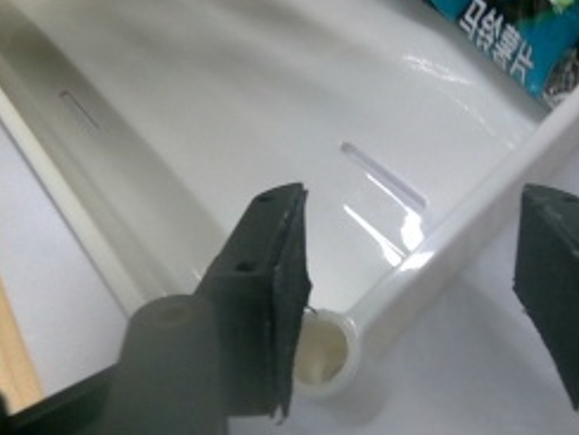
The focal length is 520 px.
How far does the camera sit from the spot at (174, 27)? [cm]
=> approx. 22.4cm
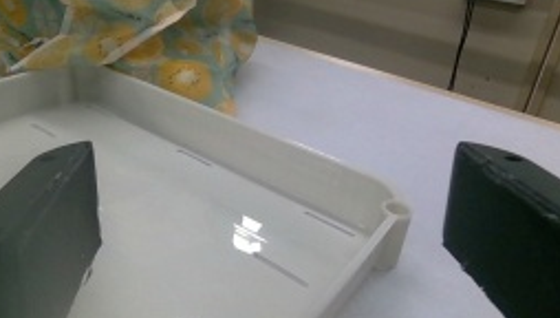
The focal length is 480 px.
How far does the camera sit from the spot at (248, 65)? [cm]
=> approx. 55.9cm
